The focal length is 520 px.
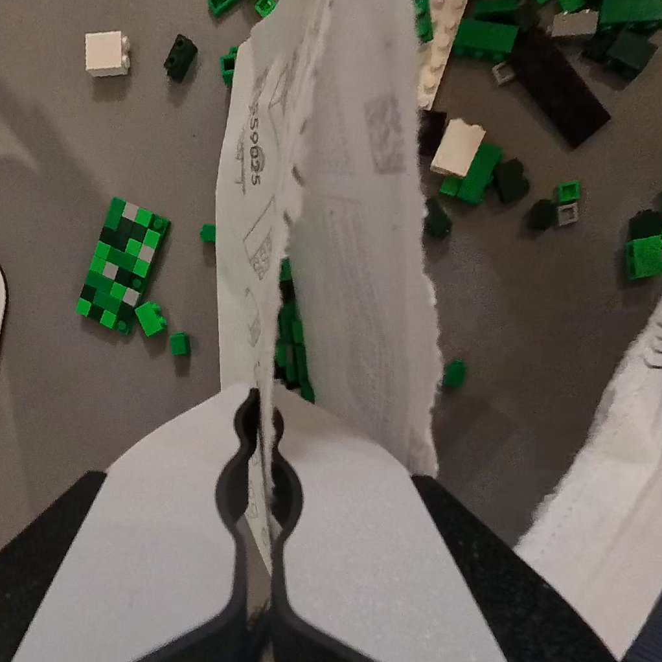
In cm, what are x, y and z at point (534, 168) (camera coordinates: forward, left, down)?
(26.5, -8.6, -6.5)

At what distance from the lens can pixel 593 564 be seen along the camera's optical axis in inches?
5.06

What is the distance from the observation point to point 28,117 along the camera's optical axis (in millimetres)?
289

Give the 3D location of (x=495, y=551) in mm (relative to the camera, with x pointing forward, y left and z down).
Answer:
(80, -25, 35)

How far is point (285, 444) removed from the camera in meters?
0.101

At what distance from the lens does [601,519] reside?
134 mm

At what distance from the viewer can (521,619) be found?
2.70 inches

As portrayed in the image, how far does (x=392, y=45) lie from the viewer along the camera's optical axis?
0.304ft

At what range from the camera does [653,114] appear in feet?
0.859

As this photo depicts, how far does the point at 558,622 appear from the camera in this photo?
2.70 inches

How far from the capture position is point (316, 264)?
0.123 metres
